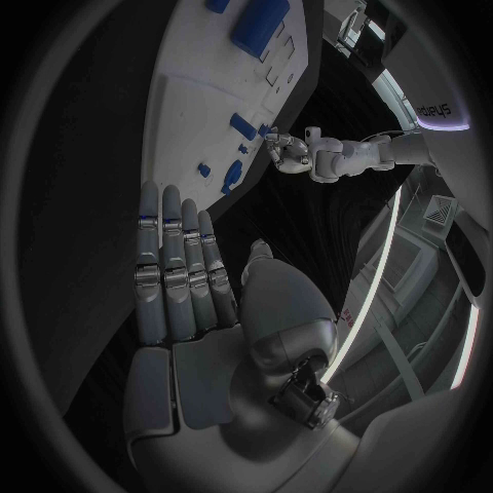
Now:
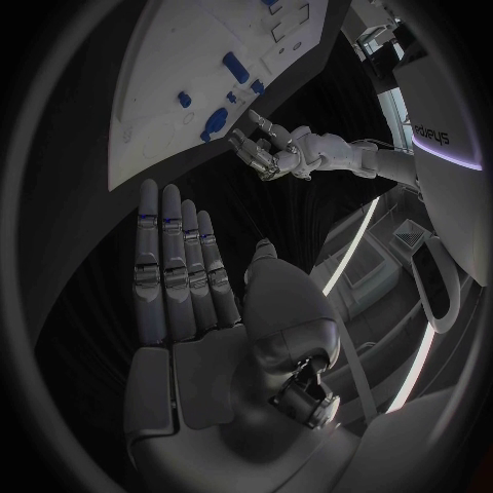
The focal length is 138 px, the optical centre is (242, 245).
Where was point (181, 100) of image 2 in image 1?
[201, 171]
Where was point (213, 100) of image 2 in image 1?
[227, 158]
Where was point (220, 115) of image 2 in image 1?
[236, 167]
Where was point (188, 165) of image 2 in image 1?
[214, 218]
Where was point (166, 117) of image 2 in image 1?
[190, 186]
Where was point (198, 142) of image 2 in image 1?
[220, 196]
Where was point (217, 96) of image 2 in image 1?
[230, 153]
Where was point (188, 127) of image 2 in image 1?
[210, 188]
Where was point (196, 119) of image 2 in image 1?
[216, 178]
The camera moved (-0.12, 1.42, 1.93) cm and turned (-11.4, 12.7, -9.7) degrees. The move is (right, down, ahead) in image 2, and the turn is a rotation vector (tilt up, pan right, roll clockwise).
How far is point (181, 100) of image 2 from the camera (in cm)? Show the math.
Match in image 1: (201, 171)
Lens distortion: too large to triangulate
Depth ≈ 11.8 cm
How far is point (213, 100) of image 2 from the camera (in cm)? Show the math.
Match in image 1: (227, 158)
Lens distortion: too large to triangulate
Depth ≈ 19.0 cm
